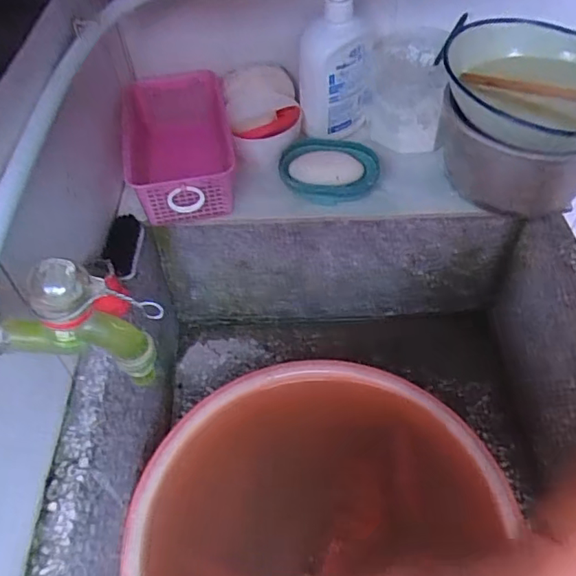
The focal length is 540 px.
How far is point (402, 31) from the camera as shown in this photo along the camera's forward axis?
61.7cm

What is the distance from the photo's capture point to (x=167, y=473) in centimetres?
52.5

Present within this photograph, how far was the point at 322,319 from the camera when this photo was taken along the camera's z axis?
2.498 ft

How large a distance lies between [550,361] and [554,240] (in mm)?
130

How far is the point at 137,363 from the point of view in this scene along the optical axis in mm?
303

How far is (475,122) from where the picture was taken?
0.507 metres

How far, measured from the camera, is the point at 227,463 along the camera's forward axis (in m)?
0.550

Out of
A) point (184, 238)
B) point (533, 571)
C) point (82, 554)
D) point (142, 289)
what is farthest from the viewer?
point (184, 238)

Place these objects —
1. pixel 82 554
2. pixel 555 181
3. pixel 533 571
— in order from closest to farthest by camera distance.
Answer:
pixel 533 571 → pixel 82 554 → pixel 555 181

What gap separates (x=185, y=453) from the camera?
1.772 feet

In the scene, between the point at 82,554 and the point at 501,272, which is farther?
the point at 501,272

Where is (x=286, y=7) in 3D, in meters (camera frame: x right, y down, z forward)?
(-0.002, -0.305, 0.589)

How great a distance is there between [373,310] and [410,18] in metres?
0.361

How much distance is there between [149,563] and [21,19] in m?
0.560

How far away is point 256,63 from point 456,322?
431 millimetres

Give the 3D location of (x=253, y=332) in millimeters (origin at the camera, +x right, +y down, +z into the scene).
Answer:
(-49, 62, 765)

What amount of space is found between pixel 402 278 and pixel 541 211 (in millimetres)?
195

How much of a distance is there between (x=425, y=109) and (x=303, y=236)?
19.7 cm

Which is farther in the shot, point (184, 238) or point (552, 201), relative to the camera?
point (184, 238)

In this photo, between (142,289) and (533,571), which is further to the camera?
(142,289)

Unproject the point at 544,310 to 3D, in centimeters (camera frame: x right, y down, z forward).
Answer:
(28.1, 2.4, 59.4)

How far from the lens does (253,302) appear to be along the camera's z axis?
2.404ft

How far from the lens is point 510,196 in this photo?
1.793 feet
